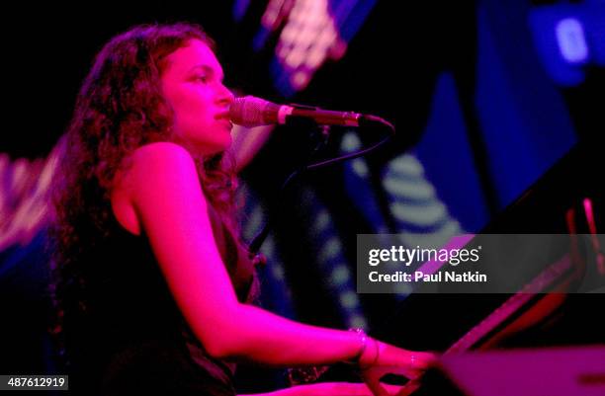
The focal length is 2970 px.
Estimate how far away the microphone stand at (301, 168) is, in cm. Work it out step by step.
Edges: (249, 246), (391, 122)
True size parallel to the image plane ≈ 25.8 cm
Size in the image = √((391 - 249)² + (246 - 122)²) = 189 px
Distance from the camera = focal length · true size / size in the image = 2970 · 25.8 / 189 = 405.4 cm
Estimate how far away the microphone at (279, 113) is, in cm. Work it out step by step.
Edges: (226, 114), (362, 114)
True size parallel to the image plane ≈ 18.3 cm
Size in the image = 362 - 226 = 136 px
Distance from the camera = focal length · true size / size in the image = 2970 · 18.3 / 136 = 399.6 cm
